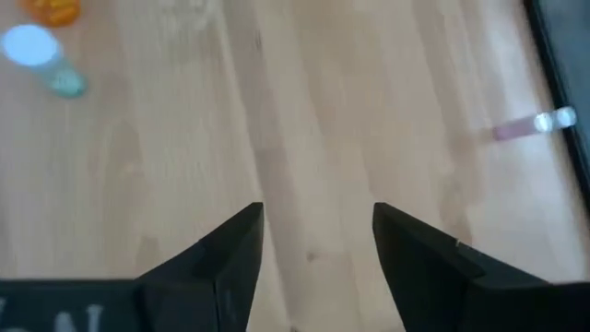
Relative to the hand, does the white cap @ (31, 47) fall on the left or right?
left
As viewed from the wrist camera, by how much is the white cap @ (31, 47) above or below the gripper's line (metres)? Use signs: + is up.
0.060
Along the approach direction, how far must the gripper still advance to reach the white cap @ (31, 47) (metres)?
0.099
